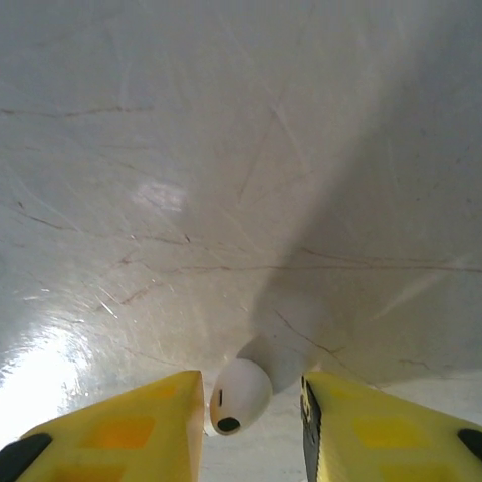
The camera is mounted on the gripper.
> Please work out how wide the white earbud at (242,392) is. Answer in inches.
0.5
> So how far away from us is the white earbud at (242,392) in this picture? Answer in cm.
9.0
